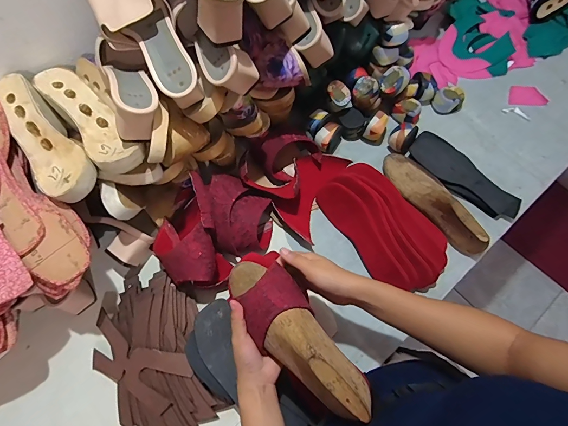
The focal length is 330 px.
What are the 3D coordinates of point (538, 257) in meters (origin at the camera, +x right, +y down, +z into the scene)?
(1.371, 0.241, 1.774)

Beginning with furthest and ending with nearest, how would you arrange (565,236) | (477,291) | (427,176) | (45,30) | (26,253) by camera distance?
(565,236) → (477,291) → (427,176) → (45,30) → (26,253)

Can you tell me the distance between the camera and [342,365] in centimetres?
39.6

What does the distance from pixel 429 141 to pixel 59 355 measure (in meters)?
0.798

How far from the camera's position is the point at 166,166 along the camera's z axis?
0.534 meters

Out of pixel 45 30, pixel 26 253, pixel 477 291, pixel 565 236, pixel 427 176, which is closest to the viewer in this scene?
pixel 26 253

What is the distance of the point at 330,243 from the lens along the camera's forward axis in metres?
0.625

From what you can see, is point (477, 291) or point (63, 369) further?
point (477, 291)

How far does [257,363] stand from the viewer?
0.423 meters

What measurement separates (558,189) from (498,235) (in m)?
1.171

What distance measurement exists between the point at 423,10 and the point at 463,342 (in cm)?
73.2

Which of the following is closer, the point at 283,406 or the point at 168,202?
the point at 283,406

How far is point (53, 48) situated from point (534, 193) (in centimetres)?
88.5

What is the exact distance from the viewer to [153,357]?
498mm

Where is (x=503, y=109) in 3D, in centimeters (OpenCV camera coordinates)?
(49.3, -23.3, 73.9)

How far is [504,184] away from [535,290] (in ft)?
3.089

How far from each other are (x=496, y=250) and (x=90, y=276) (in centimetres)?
141.4

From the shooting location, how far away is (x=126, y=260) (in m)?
0.565

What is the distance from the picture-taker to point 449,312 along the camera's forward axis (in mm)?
401

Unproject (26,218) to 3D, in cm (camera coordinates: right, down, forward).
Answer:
(-35.0, 0.8, 44.7)

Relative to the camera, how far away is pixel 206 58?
18.41 inches

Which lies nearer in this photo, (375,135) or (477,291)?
(375,135)

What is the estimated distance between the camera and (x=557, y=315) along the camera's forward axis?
133.5cm
